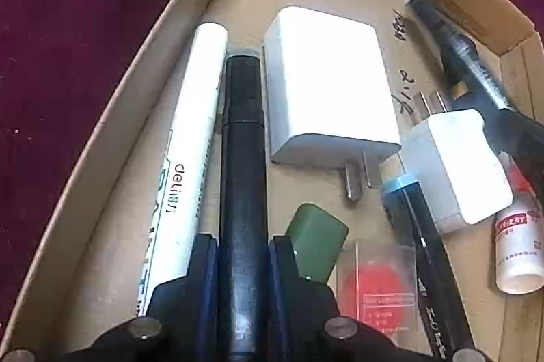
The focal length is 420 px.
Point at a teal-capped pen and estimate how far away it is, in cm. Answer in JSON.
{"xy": [424, 255], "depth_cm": 14.7}
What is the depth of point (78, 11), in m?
0.155
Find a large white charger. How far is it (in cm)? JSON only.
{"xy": [331, 85], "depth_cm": 14.7}
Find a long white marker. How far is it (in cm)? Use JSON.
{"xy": [187, 146], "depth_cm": 13.2}
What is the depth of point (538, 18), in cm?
32.3
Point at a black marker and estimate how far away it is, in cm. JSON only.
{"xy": [242, 194], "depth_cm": 12.8}
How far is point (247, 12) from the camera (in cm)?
18.7
